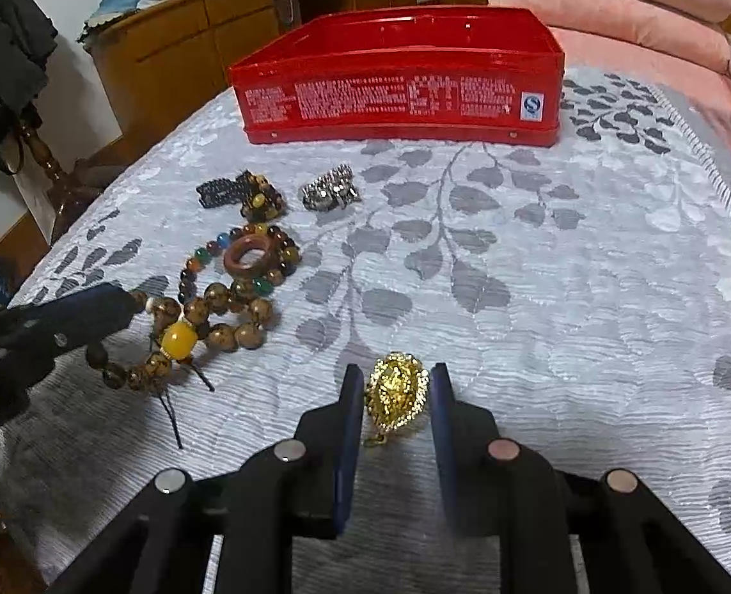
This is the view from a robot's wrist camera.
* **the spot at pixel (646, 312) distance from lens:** 5.5 inches
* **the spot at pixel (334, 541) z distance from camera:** 4.2 inches
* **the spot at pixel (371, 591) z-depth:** 3.7 inches
